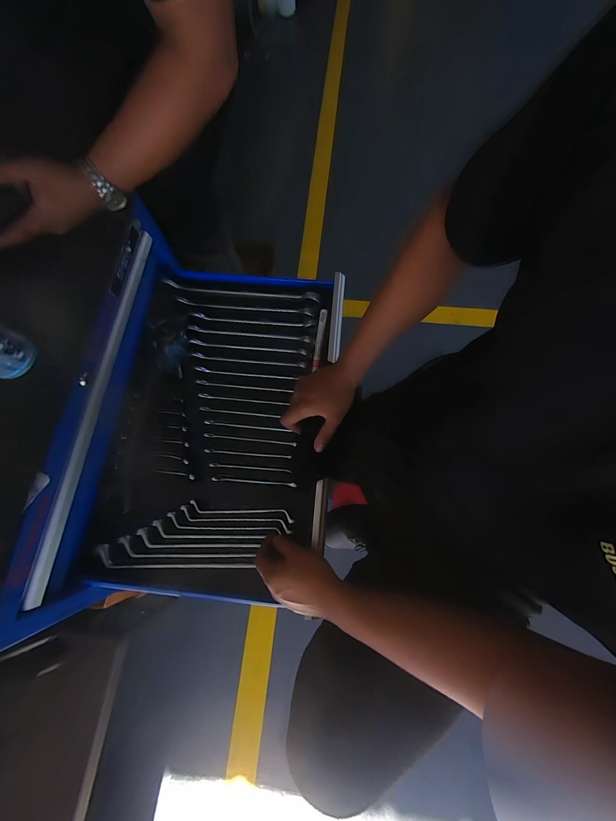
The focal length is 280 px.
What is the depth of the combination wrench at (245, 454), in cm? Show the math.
Edge pixels: (205, 450), (290, 456)
Physical size parallel to the image plane ~ 15.4 cm
Apparent size = sqrt((290 - 205)**2 + (456 - 450)**2) = 85 px
Distance from the camera = focal length * physical size / apparent size = 280 * 15.4 / 85 = 50.7 cm
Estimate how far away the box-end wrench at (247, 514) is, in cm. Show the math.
Edge pixels: (188, 504), (293, 522)
Physical size parallel to the image plane ~ 18.3 cm
Apparent size = sqrt((293 - 188)**2 + (522 - 504)**2) = 107 px
Distance from the camera = focal length * physical size / apparent size = 280 * 18.3 / 107 = 47.9 cm
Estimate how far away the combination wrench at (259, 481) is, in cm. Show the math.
Edge pixels: (212, 479), (295, 484)
Physical size parallel to the image plane ~ 14.6 cm
Apparent size = sqrt((295 - 212)**2 + (484 - 479)**2) = 83 px
Distance from the camera = focal length * physical size / apparent size = 280 * 14.6 / 83 = 49.3 cm
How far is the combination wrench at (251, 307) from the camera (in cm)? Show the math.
Edge pixels: (186, 305), (312, 309)
Physical size parallel to the image plane ~ 26.1 cm
Apparent size = sqrt((312 - 186)**2 + (309 - 305)**2) = 126 px
Distance from the camera = focal length * physical size / apparent size = 280 * 26.1 / 126 = 58.0 cm
